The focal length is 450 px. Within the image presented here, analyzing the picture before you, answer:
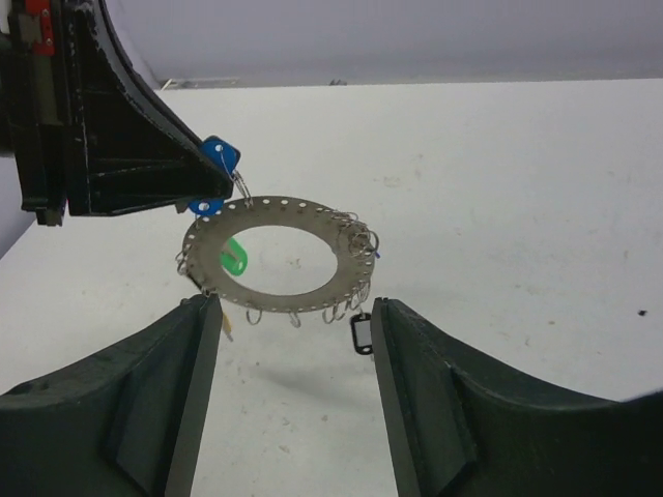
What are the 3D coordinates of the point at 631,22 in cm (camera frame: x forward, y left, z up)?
(56.6, -36.5, 27.6)

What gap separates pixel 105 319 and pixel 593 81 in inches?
27.41

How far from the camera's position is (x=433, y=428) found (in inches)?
3.51

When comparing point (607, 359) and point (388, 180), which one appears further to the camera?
point (388, 180)

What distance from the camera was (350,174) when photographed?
601 mm

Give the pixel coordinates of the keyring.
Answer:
(281, 296)

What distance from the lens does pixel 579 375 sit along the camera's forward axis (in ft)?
1.243

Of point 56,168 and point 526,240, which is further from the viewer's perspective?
point 526,240

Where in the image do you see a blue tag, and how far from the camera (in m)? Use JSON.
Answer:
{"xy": [217, 152], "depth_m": 0.243}

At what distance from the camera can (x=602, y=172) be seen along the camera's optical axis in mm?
500

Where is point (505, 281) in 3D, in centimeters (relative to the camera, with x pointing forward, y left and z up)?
(44.9, -16.8, -3.2)

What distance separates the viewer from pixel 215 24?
78.3cm

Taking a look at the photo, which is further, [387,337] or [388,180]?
[388,180]

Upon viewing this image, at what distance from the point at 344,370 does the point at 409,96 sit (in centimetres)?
43.0

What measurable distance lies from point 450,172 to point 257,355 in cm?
31.5

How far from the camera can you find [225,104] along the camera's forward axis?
80.8cm

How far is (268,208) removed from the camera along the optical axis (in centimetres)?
27.7

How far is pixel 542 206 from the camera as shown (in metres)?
0.492

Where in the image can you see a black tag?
(362, 333)

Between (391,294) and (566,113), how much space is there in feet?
1.075

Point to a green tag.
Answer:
[232, 257]
